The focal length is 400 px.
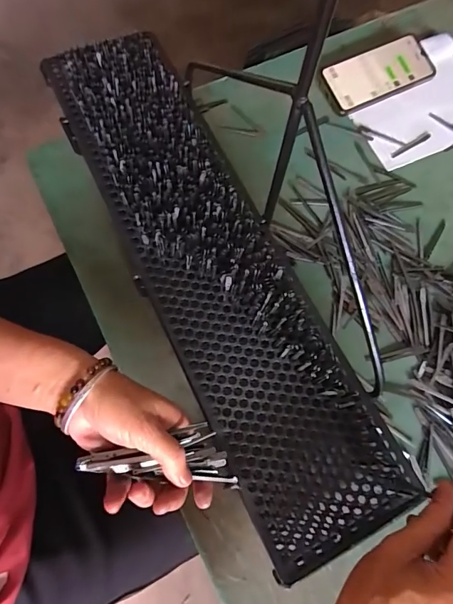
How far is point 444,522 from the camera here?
269 millimetres

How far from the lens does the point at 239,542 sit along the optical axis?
387 mm

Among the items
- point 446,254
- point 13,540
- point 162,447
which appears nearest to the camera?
point 162,447

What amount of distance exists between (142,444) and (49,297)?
334 mm

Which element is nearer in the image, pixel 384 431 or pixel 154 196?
pixel 384 431

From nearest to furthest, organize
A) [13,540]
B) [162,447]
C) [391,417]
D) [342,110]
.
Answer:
1. [162,447]
2. [13,540]
3. [391,417]
4. [342,110]

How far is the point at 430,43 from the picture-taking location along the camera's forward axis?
589 millimetres

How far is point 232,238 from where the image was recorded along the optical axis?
398mm

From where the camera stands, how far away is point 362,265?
48.4cm

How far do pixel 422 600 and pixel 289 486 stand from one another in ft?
0.405

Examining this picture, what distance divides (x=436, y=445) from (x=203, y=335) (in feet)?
0.902

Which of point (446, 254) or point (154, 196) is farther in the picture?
point (446, 254)

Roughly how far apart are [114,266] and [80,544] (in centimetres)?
29.3

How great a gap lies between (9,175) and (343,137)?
1090mm

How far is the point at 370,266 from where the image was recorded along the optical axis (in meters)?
0.485

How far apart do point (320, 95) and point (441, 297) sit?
1.059 feet

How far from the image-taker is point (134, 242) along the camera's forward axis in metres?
0.408

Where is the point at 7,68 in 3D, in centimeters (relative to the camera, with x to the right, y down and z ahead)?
(-79.5, -84.6, 143.9)

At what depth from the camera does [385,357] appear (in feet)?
1.468

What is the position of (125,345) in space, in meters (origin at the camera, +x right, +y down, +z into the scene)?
(-0.113, 0.048, 0.445)

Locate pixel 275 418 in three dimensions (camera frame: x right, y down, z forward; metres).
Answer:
(0.045, 0.106, 0.363)

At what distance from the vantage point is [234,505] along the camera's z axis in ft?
1.311

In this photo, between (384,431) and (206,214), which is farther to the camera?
(206,214)
